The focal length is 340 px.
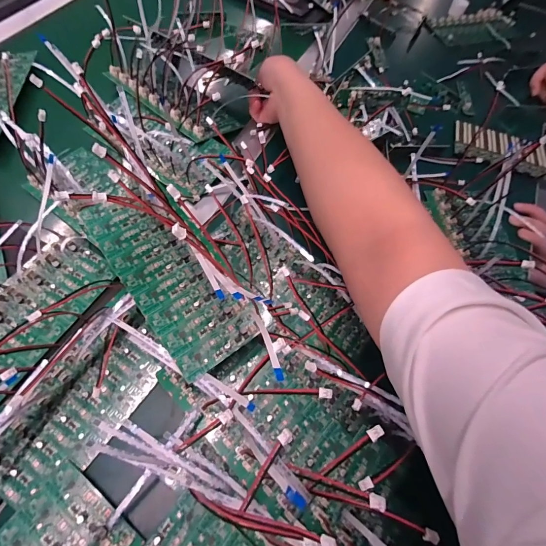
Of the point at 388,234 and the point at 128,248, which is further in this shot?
the point at 128,248

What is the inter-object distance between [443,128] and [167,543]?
1.892 feet

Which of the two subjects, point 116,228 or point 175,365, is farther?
point 116,228

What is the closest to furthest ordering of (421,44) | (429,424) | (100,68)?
(429,424), (100,68), (421,44)

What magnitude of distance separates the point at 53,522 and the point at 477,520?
0.271m

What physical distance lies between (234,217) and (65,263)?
0.586ft

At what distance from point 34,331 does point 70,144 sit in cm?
24.2

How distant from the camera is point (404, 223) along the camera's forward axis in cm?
24.0

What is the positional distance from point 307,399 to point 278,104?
30.3cm

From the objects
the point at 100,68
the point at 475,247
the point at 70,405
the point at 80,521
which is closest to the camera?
the point at 80,521

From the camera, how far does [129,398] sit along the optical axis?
0.286 meters

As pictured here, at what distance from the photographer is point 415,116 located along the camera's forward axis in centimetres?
50.5

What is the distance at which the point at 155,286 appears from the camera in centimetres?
28.4

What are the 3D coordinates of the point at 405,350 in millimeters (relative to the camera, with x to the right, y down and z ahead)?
(75, 43, 195)

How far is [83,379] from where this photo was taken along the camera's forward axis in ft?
0.928

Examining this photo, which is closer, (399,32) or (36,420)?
(36,420)

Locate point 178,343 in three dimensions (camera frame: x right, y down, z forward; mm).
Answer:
(-75, 55, 262)

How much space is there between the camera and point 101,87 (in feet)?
1.463

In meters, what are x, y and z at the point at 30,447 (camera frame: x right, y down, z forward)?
(-0.188, 0.134, 0.257)

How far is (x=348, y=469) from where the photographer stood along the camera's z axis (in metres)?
0.266

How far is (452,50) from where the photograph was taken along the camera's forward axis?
598mm

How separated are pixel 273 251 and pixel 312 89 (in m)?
0.169

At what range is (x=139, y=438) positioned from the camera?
0.684 ft
